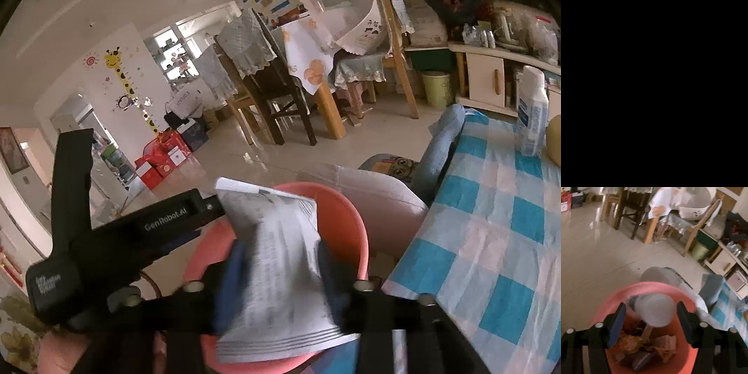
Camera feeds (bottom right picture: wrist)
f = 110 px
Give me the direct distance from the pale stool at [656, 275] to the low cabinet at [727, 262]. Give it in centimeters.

123.3 cm

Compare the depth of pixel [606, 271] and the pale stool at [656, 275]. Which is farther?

pixel [606, 271]

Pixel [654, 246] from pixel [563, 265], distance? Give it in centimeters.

107.1 cm

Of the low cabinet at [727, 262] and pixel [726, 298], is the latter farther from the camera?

no

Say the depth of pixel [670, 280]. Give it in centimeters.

29.7 cm

